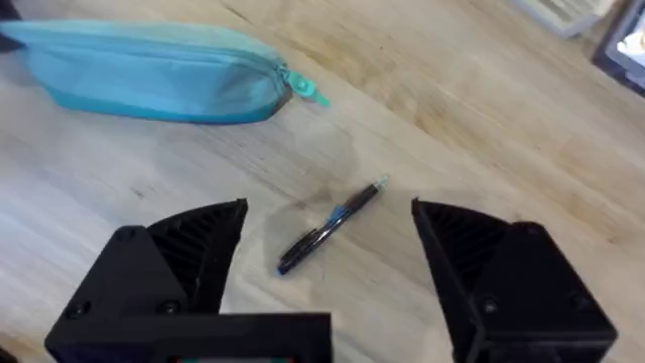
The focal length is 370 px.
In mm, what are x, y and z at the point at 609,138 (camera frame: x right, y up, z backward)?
(301, 40, -393)

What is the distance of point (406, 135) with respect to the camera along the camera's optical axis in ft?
1.263

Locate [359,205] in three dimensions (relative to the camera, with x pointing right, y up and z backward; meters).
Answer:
(0.032, -0.029, -0.371)

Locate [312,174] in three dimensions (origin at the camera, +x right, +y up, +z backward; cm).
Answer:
(-1.4, 0.1, -38.0)

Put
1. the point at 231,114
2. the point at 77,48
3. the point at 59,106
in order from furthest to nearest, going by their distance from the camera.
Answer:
the point at 59,106 > the point at 231,114 > the point at 77,48

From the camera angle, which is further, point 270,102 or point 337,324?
point 337,324

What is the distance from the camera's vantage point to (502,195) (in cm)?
38.6

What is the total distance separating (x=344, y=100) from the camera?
38.4 cm

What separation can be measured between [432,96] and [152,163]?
0.975 feet

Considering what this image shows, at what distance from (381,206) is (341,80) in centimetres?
13.8

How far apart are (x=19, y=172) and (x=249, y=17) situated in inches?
11.01

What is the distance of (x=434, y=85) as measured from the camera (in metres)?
0.389

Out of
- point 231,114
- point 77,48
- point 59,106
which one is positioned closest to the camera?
point 77,48

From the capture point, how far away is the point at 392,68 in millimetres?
388

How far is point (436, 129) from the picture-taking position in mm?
386

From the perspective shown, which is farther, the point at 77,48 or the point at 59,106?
the point at 59,106

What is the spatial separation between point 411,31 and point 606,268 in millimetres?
322

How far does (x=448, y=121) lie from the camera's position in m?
0.387

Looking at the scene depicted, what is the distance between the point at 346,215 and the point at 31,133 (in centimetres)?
32.8

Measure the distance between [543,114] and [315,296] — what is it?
307 mm

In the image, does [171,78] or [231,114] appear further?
[231,114]

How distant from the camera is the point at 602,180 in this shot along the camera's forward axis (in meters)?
0.390

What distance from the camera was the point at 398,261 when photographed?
1.244 ft
